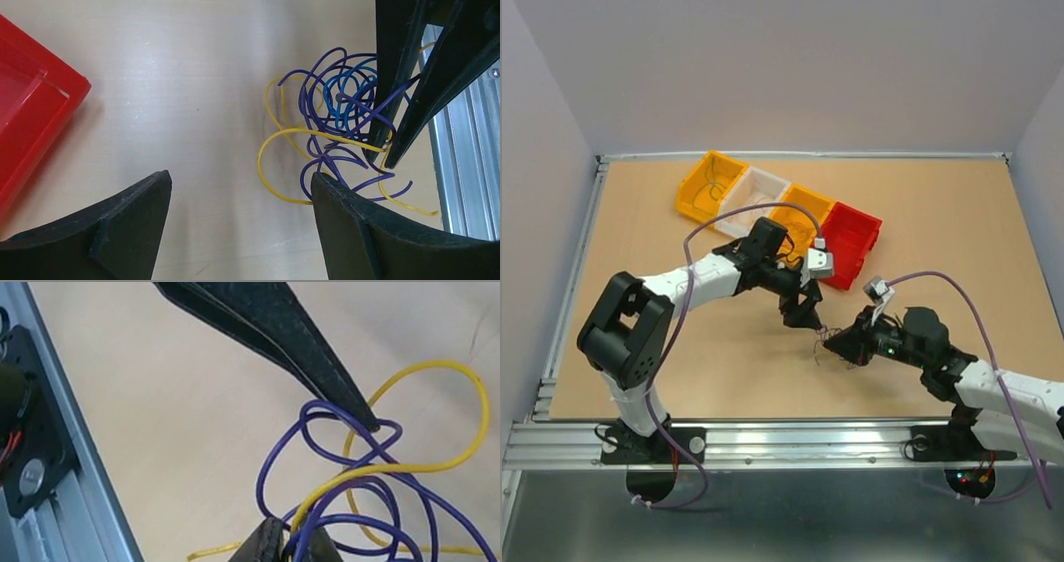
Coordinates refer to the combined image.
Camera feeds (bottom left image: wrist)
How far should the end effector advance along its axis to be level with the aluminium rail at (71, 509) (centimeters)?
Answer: 13.0
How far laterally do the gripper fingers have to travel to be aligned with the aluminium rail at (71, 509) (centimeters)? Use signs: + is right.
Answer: -15.5
